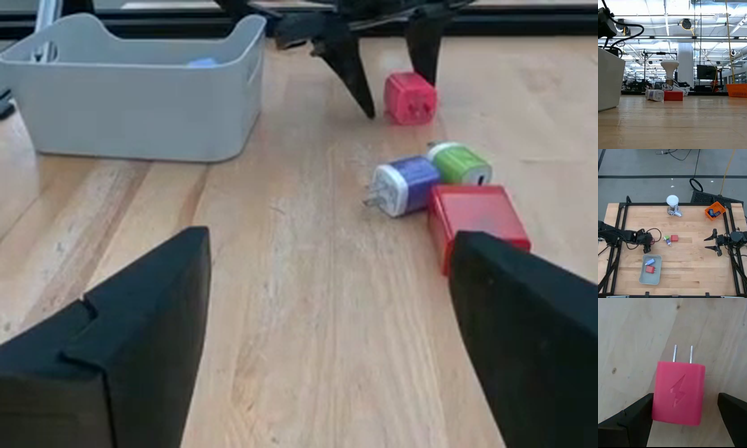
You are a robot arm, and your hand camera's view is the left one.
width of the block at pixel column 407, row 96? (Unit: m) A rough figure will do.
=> That'd be about 0.05 metres.
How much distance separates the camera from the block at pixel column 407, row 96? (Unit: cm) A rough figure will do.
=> Depth: 50 centimetres.
